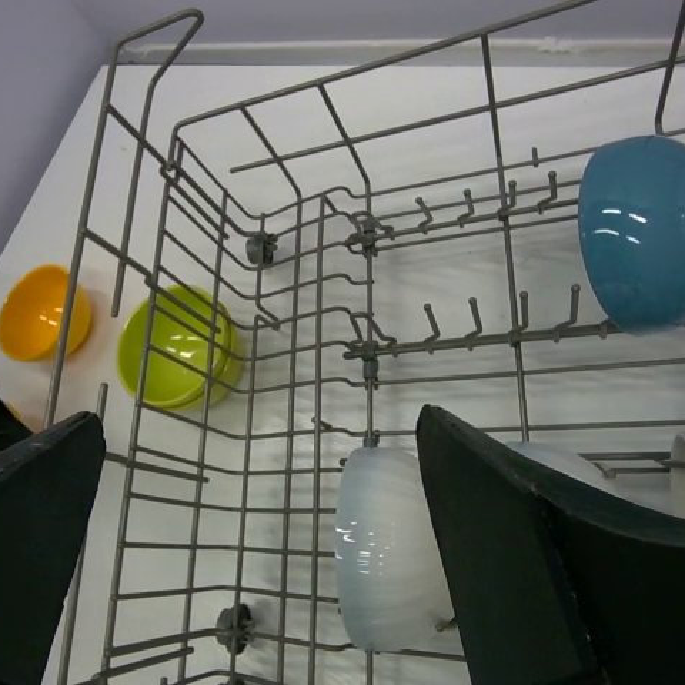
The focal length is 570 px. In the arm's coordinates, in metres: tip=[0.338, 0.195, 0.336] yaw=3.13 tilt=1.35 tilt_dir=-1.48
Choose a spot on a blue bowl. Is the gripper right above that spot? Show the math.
Blue bowl: at (655, 199)
Going straight down, the gripper lands at: (414, 519)
Offset right in the image ≈ 0.146 m
Offset up in the image ≈ 0.143 m
Image right, in the arm's axes = (cos(yaw), sin(yaw)) = (cos(3.13), sin(3.13)) = (-1.000, 0.012)
Image up, in the arm's axes = (-sin(yaw), cos(yaw)) = (-0.012, -1.000)
Move = offset right × image right + offset up × image up = 0.146 × (-1.000, 0.012) + 0.143 × (-0.012, -1.000) = (-0.148, -0.141) m
Target = tip + move = (0.338, 0.195) + (-0.148, -0.141) = (0.190, 0.054) m
Distance to move = √((-0.148)² + (-0.141)²) = 0.204 m
Lined up (within 0.02 m)? 0.204 ≥ 0.02, so no
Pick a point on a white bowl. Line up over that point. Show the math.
White bowl: at (393, 588)
Going straight down, the gripper lands at: (414, 519)
Offset right in the image ≈ -0.015 m
Offset up in the image ≈ -0.033 m
Image right, in the arm's axes = (cos(yaw), sin(yaw)) = (cos(3.13), sin(3.13)) = (-1.000, 0.012)
Image up, in the arm's axes = (-sin(yaw), cos(yaw)) = (-0.012, -1.000)
Move = offset right × image right + offset up × image up = -0.015 × (-1.000, 0.012) + (-0.033) × (-0.012, -1.000) = (0.015, 0.033) m
Target = tip + move = (0.338, 0.195) + (0.015, 0.033) = (0.353, 0.228) m
Distance to move = √(0.015² + 0.033²) = 0.036 m
Lined up before moving (within 0.02 m)? 0.036 ≥ 0.02, so no
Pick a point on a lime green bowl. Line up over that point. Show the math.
Lime green bowl: at (173, 386)
Going straight down, the gripper lands at: (414, 519)
Offset right in the image ≈ -0.222 m
Offset up in the image ≈ 0.145 m
Image right, in the arm's axes = (cos(yaw), sin(yaw)) = (cos(3.13), sin(3.13)) = (-1.000, 0.012)
Image up, in the arm's axes = (-sin(yaw), cos(yaw)) = (-0.012, -1.000)
Move = offset right × image right + offset up × image up = -0.222 × (-1.000, 0.012) + 0.145 × (-0.012, -1.000) = (0.220, -0.148) m
Target = tip + move = (0.338, 0.195) + (0.220, -0.148) = (0.558, 0.047) m
Distance to move = √(0.220² + (-0.148)²) = 0.265 m
Lined up before moving (within 0.02 m)? 0.265 ≥ 0.02, so no
